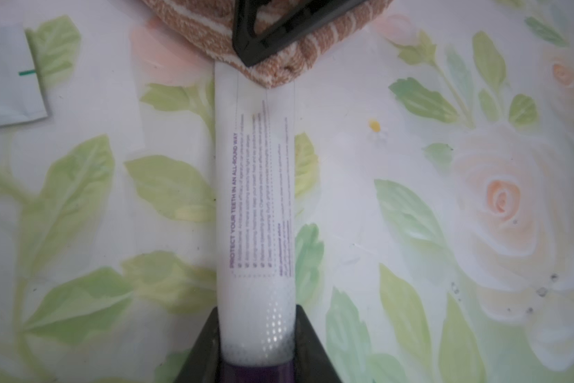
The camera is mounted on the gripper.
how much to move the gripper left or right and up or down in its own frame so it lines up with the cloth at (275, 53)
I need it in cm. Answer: right by 0.7 and up by 9.3
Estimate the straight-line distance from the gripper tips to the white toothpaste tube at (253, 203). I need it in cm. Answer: 4.6
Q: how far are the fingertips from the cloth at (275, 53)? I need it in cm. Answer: 11.9
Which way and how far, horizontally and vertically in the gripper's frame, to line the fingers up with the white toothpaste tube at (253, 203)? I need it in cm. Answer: left by 0.4 and up by 3.7
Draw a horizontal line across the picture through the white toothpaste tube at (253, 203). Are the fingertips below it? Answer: yes
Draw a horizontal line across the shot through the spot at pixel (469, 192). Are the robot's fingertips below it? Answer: yes
